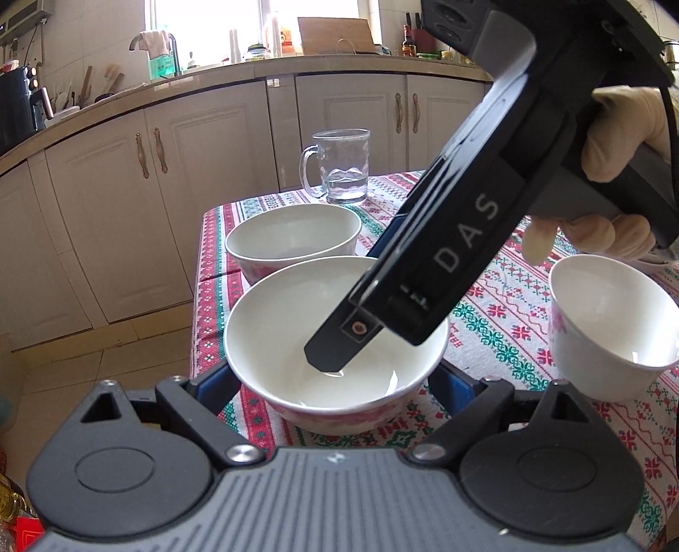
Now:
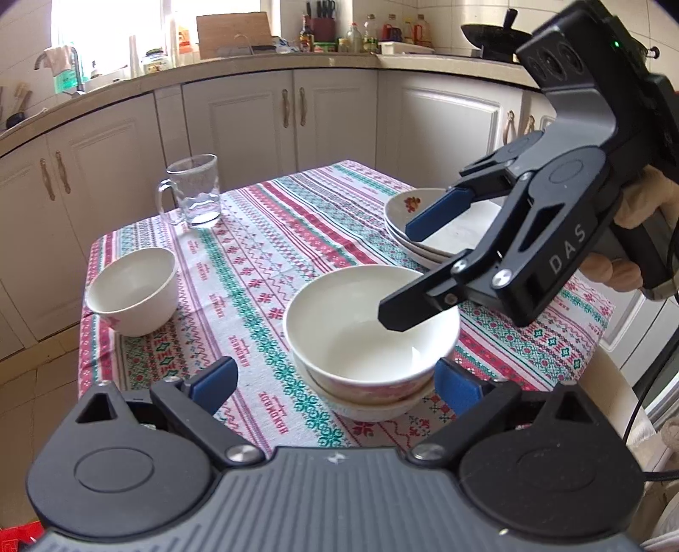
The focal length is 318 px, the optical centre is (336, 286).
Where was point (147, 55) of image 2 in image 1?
[249, 50]
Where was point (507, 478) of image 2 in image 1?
on the gripper
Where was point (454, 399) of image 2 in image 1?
on the gripper
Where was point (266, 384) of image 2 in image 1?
[490, 365]
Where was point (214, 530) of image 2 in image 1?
on the gripper
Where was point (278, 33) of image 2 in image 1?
[380, 42]
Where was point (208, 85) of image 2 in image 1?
[322, 80]
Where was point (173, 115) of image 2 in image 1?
[285, 106]
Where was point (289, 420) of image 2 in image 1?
hidden
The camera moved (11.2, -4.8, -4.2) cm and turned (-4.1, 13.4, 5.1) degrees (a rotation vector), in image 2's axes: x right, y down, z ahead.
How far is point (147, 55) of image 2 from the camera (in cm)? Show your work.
Match in image 1: (249, 50)
Lens distortion: too large to triangulate
Depth by eye ≈ 85.0 cm
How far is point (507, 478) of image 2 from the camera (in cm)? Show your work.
Match in image 1: it moves with the camera, so can't triangulate
Depth by eye ≈ 4.4 cm
